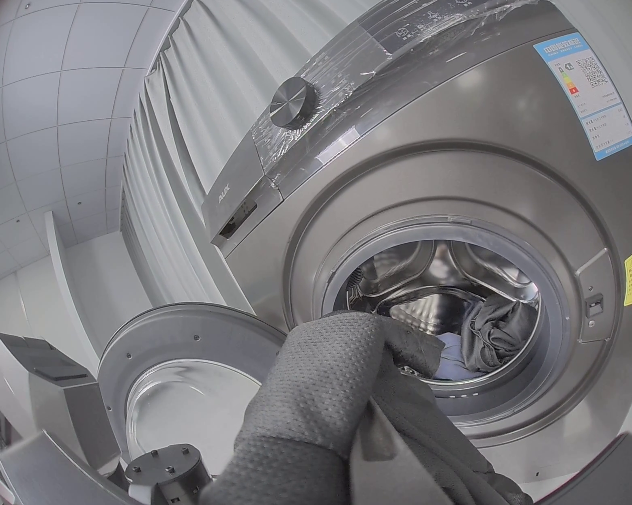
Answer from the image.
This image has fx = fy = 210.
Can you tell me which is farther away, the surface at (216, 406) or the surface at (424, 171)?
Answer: The surface at (216, 406).
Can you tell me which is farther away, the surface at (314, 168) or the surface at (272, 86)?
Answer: The surface at (272, 86).
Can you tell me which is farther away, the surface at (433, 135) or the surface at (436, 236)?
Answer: The surface at (436, 236).
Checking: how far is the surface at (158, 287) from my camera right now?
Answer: About 77.4 in.
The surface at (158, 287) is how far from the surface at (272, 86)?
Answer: About 86.3 in.
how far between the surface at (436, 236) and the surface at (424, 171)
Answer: About 2.4 in.
